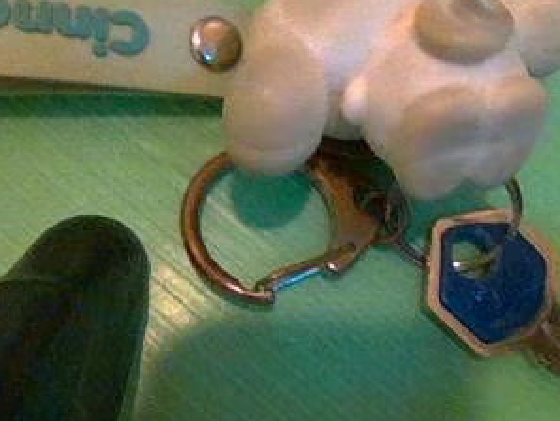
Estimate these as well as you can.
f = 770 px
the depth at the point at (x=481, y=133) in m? approx. 0.086 m
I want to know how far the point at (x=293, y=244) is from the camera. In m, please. approx. 0.109 m
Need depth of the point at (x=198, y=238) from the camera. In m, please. approx. 0.105 m
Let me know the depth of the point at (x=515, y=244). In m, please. approx. 0.107 m
